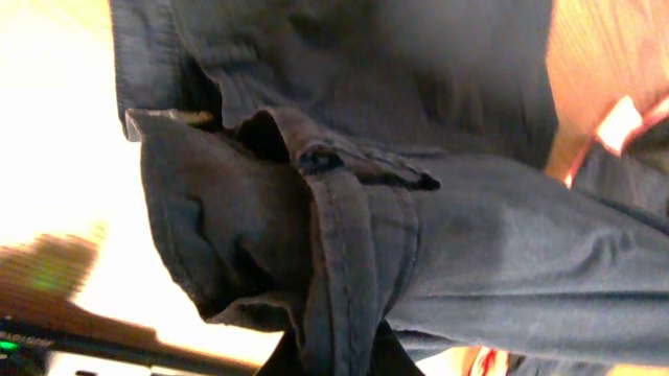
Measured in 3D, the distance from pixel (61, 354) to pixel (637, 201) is 791 millimetres.
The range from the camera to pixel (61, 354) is 251 millimetres.
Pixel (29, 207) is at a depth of 237 millimetres.
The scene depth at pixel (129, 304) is 286 millimetres.
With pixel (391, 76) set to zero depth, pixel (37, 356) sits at -89 millimetres.
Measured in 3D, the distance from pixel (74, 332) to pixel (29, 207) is 109 millimetres.
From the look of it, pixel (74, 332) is 272 millimetres from the camera.
